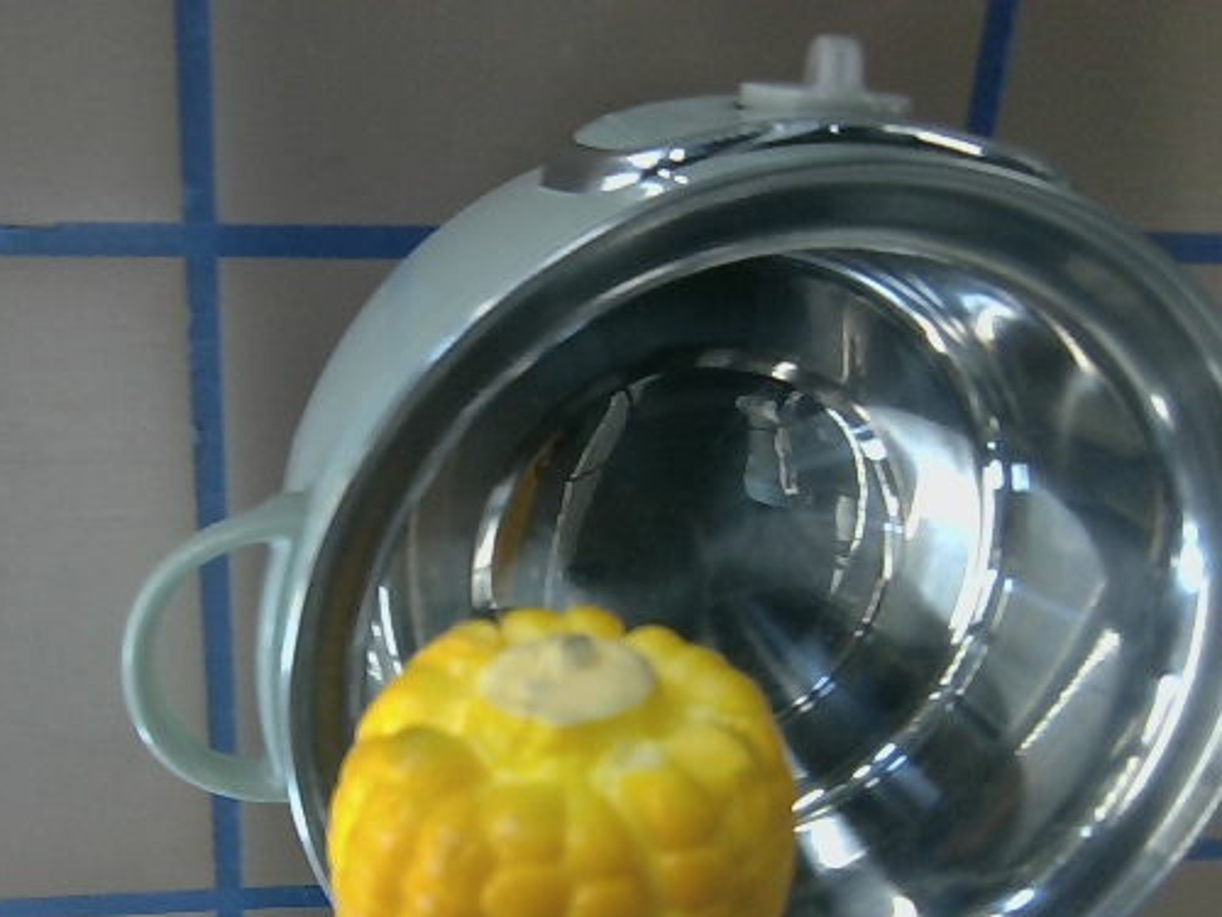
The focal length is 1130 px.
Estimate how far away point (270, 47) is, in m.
0.326
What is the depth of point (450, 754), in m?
0.113
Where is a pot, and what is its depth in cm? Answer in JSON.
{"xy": [785, 377], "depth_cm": 34.0}
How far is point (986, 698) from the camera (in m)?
0.339
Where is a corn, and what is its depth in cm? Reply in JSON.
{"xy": [563, 830], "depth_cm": 10.6}
